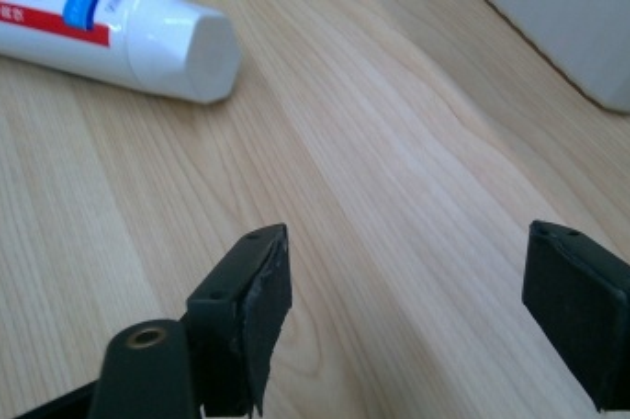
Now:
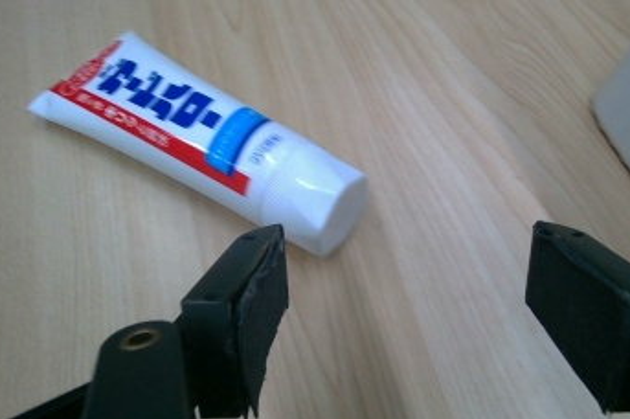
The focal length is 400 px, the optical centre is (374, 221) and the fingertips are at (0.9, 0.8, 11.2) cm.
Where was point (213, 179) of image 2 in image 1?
[75, 38]
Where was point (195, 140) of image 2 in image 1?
[49, 5]
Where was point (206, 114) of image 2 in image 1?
out of view
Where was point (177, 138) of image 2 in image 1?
[31, 8]
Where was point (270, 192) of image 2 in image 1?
[132, 35]
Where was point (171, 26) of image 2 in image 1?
out of view
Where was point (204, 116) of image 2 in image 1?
out of view
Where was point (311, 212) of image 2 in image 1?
[173, 46]
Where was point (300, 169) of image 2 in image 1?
[156, 9]
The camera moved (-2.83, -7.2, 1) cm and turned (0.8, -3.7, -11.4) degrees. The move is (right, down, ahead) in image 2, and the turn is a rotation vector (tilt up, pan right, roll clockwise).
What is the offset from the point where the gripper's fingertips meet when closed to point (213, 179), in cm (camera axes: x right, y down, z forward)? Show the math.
Same point in image 1: (75, 38)
Lens distortion: small
Without the rotation = (75, 38) rotated by (-0.8, 3.7, 11.4) degrees = (154, 2)
Shift in y = 2 - 179 = -177 px
Pixels from centre = 2 - 221 = -219 px
Depth = (focal length * move down - pixels from centre * move ahead) / shift = (400 * (-7.2) - (-219) * 1) / (-177) = (-2880 - (-219)) / (-177) = -2661 / (-177) = 15.0 cm
Right of the camera = (x - centre x) * depth / focal length = (213 - 374) * 15.0 / 400 = -6.0 cm
Down from the camera = (y - centre y) * depth / focal length = (179 - 221) * 15.0 / 400 = -1.6 cm
From the fingertips = (right, down, depth) - fingertips = (-6.0, -1.6, 15.0) - (0.9, 0.8, 11.2) = (-6.9, -2.4, 3.8) cm
Between the fingers? no
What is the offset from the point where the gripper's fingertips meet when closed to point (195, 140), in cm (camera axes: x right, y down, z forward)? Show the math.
Same point in image 1: (49, 5)
Lens distortion: small
Without the rotation = (49, 5) rotated by (-0.8, 3.7, 11.4) degrees = (137, -33)
Shift in y = -33 - 140 = -173 px
Pixels from centre = -33 - 221 = -254 px
Depth = (focal length * move down - pixels from centre * move ahead) / shift = (400 * (-7.2) - (-254) * 1) / (-173) = (-2880 - (-254)) / (-173) = -2626 / (-173) = 15.2 cm
Right of the camera = (x - centre x) * depth / focal length = (195 - 374) * 15.2 / 400 = -6.8 cm
Down from the camera = (y - centre y) * depth / focal length = (140 - 221) * 15.2 / 400 = -3.1 cm
From the fingertips = (right, down, depth) - fingertips = (-6.8, -3.1, 15.2) - (0.9, 0.8, 11.2) = (-7.7, -3.9, 4.0) cm
Between the fingers? no
